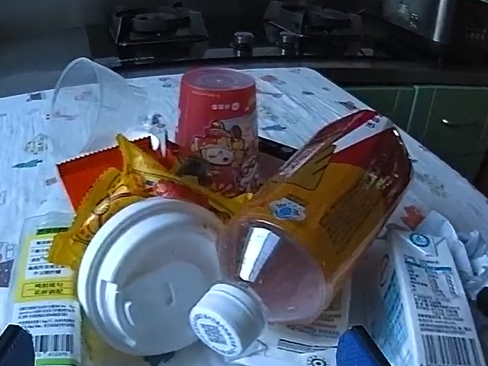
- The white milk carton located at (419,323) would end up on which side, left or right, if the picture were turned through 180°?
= left
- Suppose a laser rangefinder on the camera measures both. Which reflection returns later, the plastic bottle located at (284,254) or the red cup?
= the red cup
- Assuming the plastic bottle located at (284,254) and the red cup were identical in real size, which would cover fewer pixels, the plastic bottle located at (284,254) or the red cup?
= the red cup
